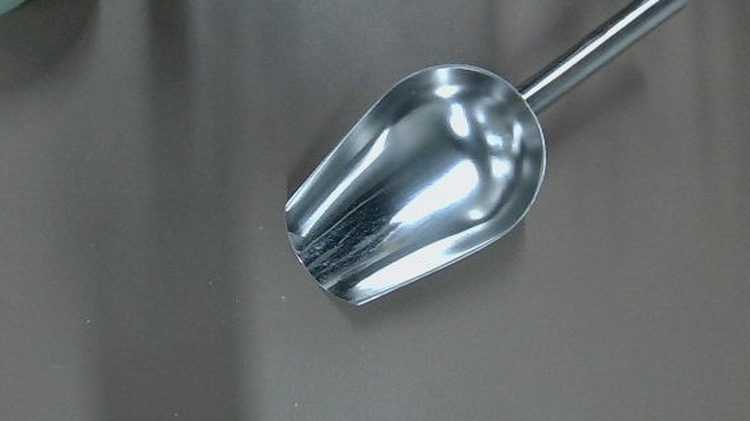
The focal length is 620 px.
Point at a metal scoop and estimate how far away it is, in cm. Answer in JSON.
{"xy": [438, 170], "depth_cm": 33.4}
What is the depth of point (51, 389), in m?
0.362
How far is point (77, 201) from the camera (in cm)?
36.1
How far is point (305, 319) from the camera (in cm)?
36.1
